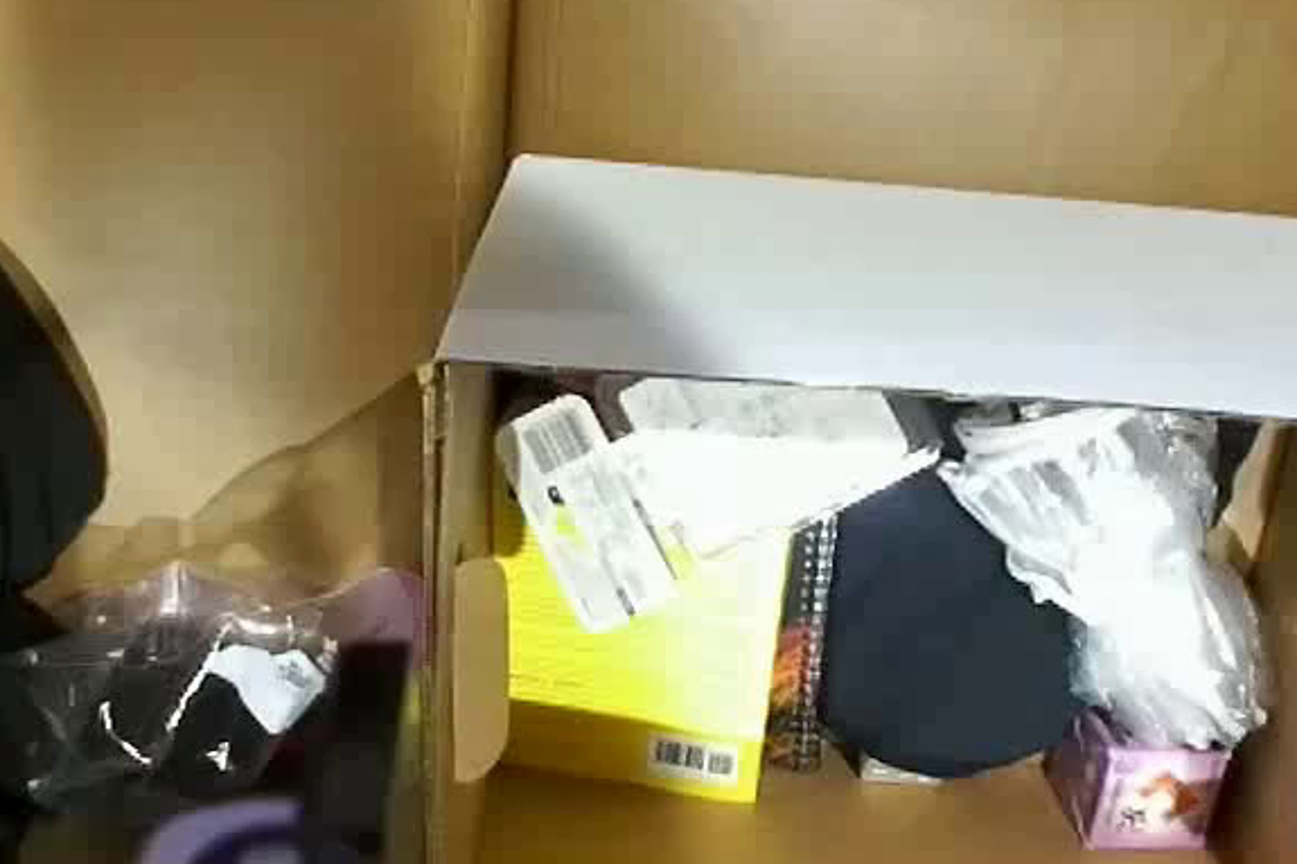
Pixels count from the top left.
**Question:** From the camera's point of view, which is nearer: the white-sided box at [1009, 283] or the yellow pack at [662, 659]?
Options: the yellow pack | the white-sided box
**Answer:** the white-sided box

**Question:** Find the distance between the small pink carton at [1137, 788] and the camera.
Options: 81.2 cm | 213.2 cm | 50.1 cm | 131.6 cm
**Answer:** 81.2 cm

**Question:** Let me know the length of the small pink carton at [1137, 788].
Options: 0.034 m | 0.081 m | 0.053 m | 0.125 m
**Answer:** 0.081 m

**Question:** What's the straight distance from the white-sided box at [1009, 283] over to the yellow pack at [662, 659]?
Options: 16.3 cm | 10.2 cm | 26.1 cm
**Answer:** 26.1 cm

